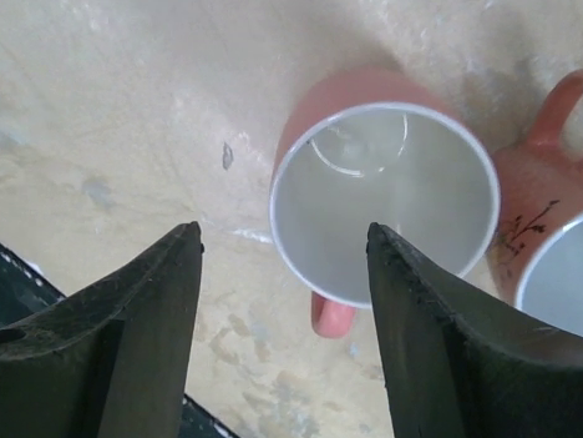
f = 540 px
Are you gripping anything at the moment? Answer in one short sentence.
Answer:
No, your fingers are open with nothing gripped between them.
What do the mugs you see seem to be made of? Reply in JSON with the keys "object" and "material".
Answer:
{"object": "mugs", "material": "glazed ceramic"}
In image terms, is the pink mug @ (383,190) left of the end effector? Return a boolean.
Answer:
false
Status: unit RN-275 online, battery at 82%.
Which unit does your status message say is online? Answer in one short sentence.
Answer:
The unit online is RN-275.
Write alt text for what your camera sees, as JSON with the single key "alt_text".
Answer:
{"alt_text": "View from above, past two dark gripper fingers, of a pink mug with a white inside on a worn beige surface, with part of a second reddish mug at the right edge."}
